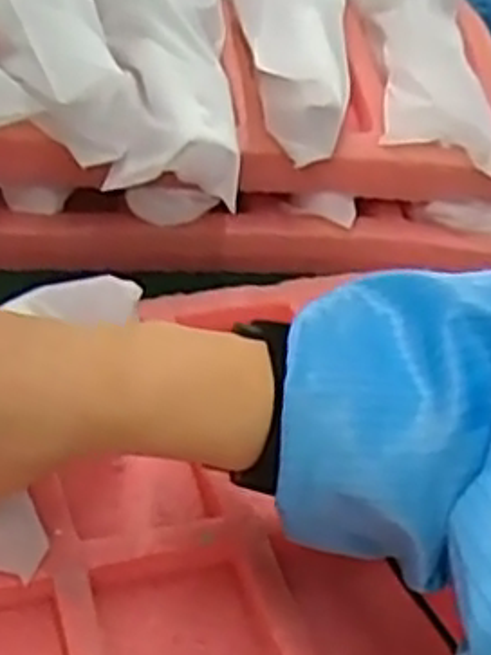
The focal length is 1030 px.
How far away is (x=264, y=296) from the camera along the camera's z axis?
1.906 feet

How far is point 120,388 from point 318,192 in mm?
291

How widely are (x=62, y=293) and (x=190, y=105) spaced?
15.9 centimetres

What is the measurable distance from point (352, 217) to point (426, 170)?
0.164ft

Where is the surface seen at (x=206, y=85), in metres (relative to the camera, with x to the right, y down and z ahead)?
(-0.021, -0.128, 0.572)

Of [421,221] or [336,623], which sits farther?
[421,221]

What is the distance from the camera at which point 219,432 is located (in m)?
0.370

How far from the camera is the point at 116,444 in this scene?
367 mm

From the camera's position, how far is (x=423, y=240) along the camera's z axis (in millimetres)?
651

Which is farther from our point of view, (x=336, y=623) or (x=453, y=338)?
(x=336, y=623)

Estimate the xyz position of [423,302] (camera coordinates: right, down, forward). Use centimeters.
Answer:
(6.4, -0.9, 38.1)

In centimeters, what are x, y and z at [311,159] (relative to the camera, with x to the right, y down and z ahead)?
(3.6, -9.2, 59.2)

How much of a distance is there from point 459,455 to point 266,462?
0.070 metres

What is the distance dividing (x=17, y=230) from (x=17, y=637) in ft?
0.870

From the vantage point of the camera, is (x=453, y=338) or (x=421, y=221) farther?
(x=421, y=221)

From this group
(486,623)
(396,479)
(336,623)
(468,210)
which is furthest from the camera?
(468,210)

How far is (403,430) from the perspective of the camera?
0.361 meters

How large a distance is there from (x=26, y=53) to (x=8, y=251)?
115 millimetres

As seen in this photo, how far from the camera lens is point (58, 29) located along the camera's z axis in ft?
1.835

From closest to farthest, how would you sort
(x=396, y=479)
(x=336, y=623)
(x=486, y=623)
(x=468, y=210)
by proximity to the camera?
(x=486, y=623)
(x=396, y=479)
(x=336, y=623)
(x=468, y=210)

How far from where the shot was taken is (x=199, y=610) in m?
0.440

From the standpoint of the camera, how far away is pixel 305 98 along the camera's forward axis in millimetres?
570

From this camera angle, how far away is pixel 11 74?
56.4 centimetres
